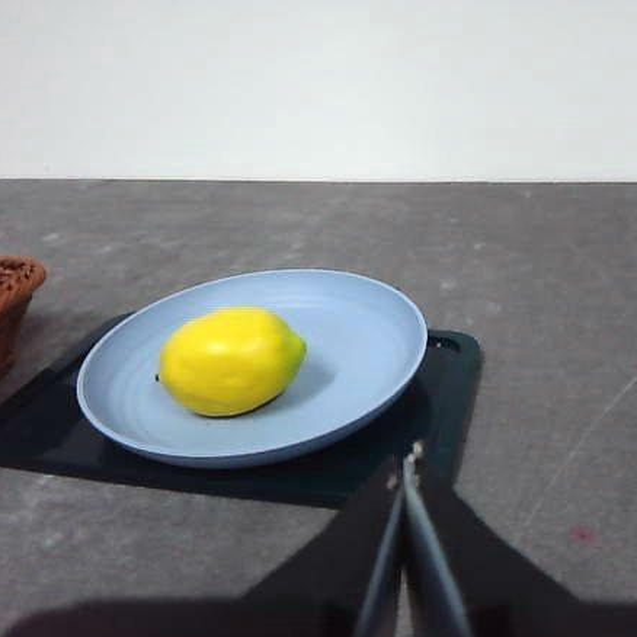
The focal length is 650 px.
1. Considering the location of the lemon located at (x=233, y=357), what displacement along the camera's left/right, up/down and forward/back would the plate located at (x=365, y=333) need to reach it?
0.064 m to the left / 0.014 m down / 0.082 m back
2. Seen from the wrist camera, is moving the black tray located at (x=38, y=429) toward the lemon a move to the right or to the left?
right
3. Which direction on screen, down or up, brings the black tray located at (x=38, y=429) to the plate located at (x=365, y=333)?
up
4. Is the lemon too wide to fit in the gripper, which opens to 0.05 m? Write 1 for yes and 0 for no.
1
